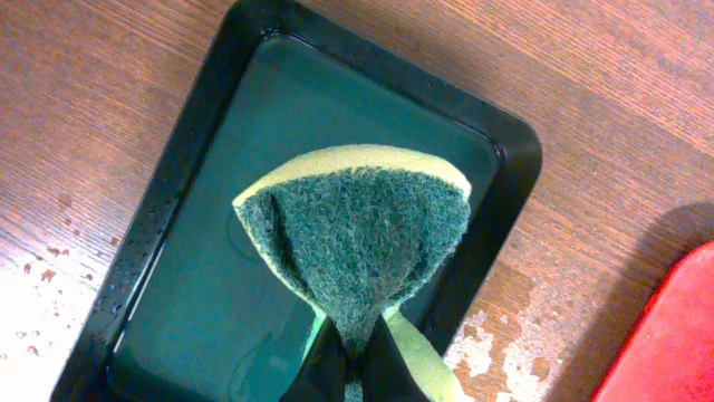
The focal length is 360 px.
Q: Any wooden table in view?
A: yes
